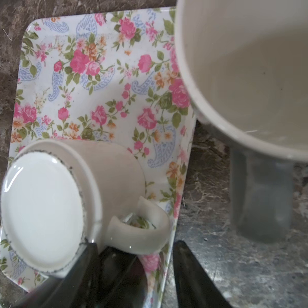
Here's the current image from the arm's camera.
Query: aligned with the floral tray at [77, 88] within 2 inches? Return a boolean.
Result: False
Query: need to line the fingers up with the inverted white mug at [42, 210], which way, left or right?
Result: Left, no doubt.
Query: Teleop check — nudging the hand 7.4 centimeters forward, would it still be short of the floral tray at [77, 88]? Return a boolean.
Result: True
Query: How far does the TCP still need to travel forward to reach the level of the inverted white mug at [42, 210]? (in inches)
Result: Close to 0.6 inches.
